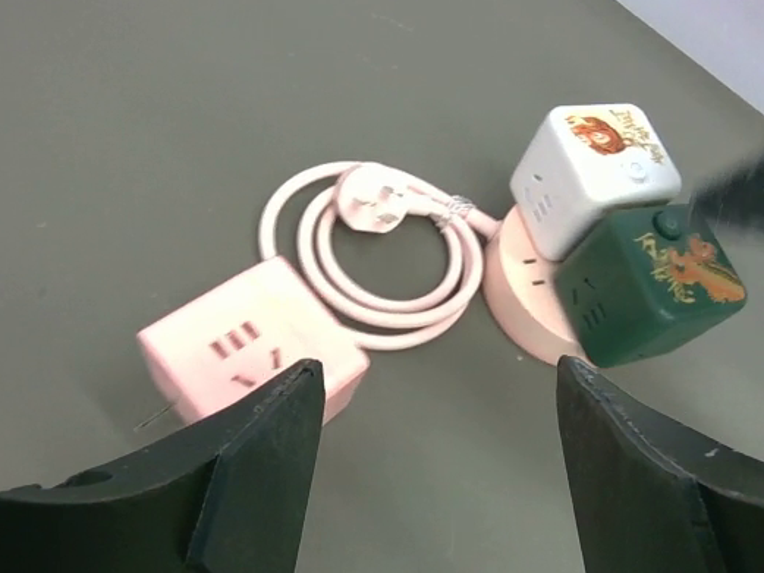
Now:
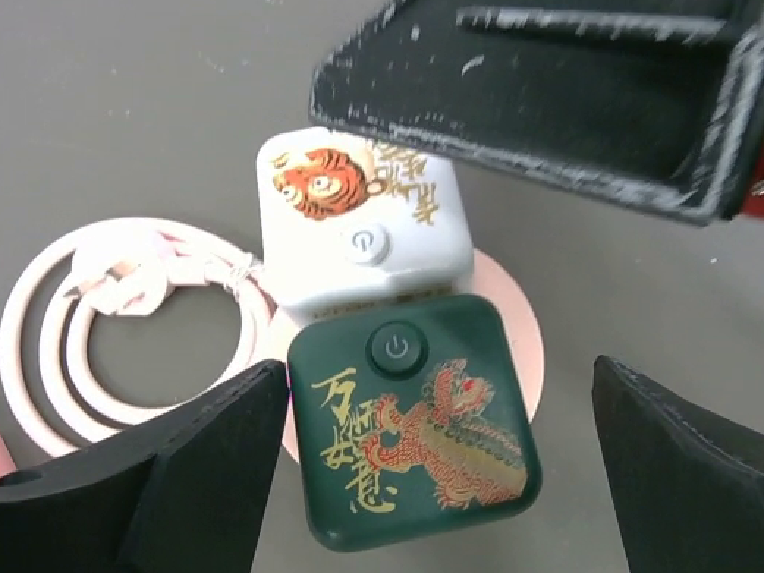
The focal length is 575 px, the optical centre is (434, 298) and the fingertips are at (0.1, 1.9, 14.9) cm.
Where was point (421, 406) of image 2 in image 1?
[688, 254]
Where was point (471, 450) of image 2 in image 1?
[717, 276]
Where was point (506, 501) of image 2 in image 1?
[738, 301]
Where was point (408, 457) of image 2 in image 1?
[691, 277]
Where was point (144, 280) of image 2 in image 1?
[392, 204]
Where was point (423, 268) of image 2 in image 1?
[662, 188]
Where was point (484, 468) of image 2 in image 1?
[725, 284]
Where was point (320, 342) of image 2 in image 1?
[627, 218]
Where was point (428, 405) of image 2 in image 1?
[691, 253]
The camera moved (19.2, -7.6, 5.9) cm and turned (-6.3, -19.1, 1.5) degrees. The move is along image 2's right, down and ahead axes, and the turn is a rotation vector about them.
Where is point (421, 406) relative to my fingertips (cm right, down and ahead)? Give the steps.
In image 1: (688, 254)
Lens distortion: small
Corrected for the turn = (688, 254) rotated by (6.3, 19.1, -1.5) degrees = (974, 158)
Shift in x = 974 - 421 = 553 px
Pixels from centre = 974 - 434 = 540 px
Depth = (focal length * move right - pixels from centre * move ahead) / shift = (575 * 19.2 - 540 * 5.9) / 553 = (11040 - 3186) / 553 = 7854 / 553 = 14.2 cm
Right of the camera = (x - centre x) * depth / focal length = (421 - 434) * 14.2 / 575 = -0.3 cm
Down from the camera = (y - centre y) * depth / focal length = (406 - 298) * 14.2 / 575 = 2.7 cm
Offset = (right, down, depth) - fingertips = (-0.3, 2.7, 14.2) - (0.1, 1.9, 14.9) = (-0.4, 0.8, -0.7) cm
Between the fingers? yes
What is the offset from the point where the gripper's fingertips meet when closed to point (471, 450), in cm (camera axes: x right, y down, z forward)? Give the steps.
In image 1: (717, 276)
Lens distortion: small
Corrected for the turn = (717, 276) rotated by (6.3, 19.1, -1.5) degrees = (1020, 184)
Shift in x = 1020 - 471 = 549 px
Pixels from centre = 1020 - 434 = 586 px
Depth = (focal length * move right - pixels from centre * move ahead) / shift = (575 * 19.2 - 586 * 5.9) / 549 = (11040 - 3457.4) / 549 = 7582.6 / 549 = 13.8 cm
Right of the camera = (x - centre x) * depth / focal length = (471 - 434) * 13.8 / 575 = 0.9 cm
Down from the camera = (y - centre y) * depth / focal length = (450 - 298) * 13.8 / 575 = 3.6 cm
Offset = (right, down, depth) - fingertips = (0.9, 3.6, 13.8) - (0.1, 1.9, 14.9) = (0.8, 1.7, -1.1) cm
Between the fingers? yes
